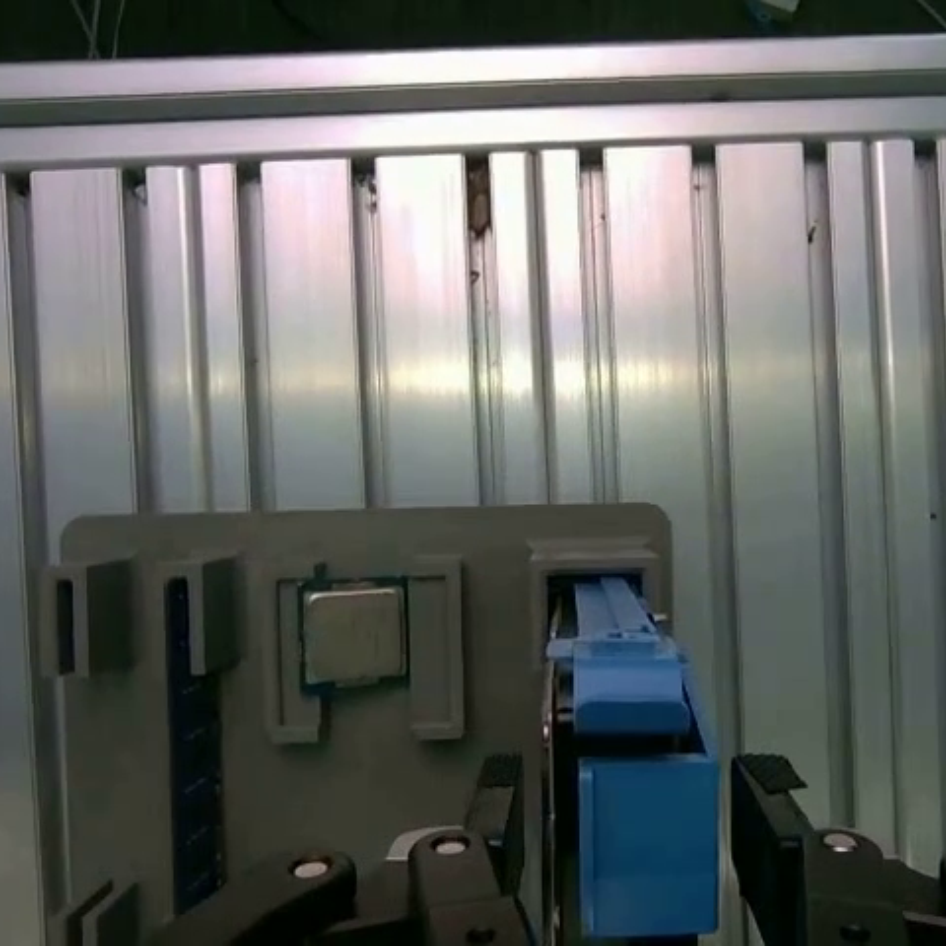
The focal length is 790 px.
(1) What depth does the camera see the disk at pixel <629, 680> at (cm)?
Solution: Approx. 12.0 cm
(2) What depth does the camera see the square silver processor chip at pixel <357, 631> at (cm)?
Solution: Approx. 25.6 cm
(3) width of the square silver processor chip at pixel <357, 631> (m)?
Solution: Approx. 0.033 m
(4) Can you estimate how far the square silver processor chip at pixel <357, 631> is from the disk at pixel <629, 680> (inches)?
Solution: Approx. 6.3 in
